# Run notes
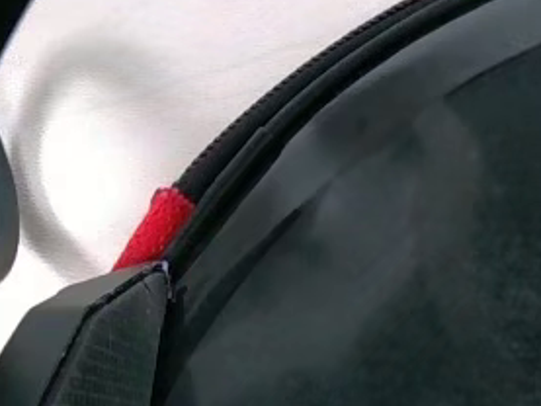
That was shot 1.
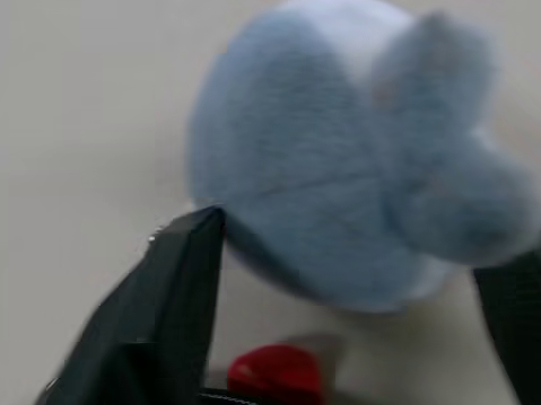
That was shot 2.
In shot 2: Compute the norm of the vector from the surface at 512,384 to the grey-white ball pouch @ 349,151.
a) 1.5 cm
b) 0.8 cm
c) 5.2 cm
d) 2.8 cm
c
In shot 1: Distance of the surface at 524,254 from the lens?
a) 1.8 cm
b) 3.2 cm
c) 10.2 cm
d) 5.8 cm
c
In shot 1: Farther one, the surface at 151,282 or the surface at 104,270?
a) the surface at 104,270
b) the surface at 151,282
a
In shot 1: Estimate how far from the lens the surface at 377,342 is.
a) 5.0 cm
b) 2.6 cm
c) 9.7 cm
c
